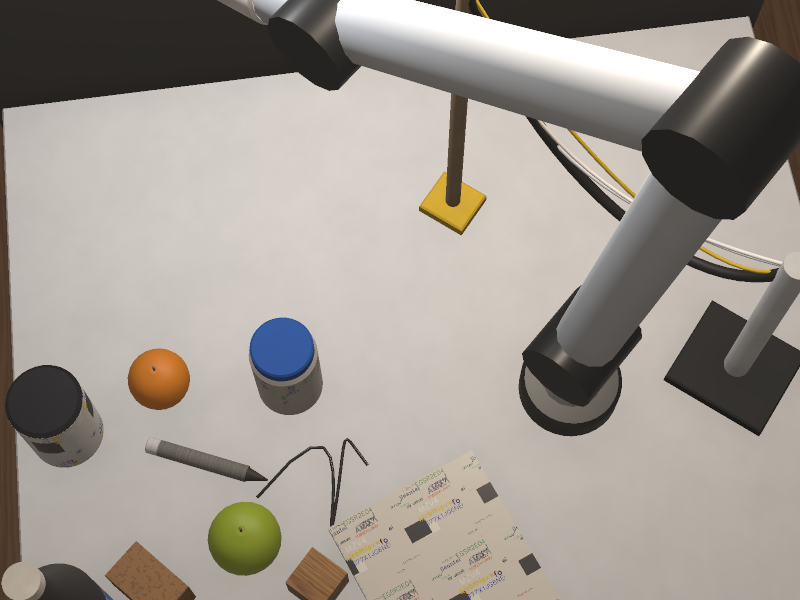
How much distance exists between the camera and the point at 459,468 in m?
1.447

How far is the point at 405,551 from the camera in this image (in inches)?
55.73

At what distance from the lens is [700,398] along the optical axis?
1473 mm

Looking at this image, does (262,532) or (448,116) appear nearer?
(262,532)

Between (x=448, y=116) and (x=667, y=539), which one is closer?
(x=667, y=539)

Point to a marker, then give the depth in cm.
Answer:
(202, 460), 144.5 cm

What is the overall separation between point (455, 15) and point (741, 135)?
0.912 feet

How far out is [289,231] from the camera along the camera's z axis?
1.559 meters

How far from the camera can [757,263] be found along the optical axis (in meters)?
1.541

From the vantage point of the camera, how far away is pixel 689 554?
1423mm

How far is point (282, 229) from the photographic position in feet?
5.118

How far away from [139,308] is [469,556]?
0.436 meters

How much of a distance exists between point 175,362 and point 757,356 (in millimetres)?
582

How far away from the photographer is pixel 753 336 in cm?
137.6

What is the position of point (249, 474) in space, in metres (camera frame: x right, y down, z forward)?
(-0.151, 0.175, 1.442)

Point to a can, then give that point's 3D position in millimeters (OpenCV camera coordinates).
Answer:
(54, 416), at (-328, 111, 1366)

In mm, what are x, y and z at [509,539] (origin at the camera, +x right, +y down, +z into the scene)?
(108, 236, 1419)

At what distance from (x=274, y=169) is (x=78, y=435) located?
37.7 centimetres

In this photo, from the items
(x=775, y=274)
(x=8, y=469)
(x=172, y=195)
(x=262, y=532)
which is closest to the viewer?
(x=775, y=274)
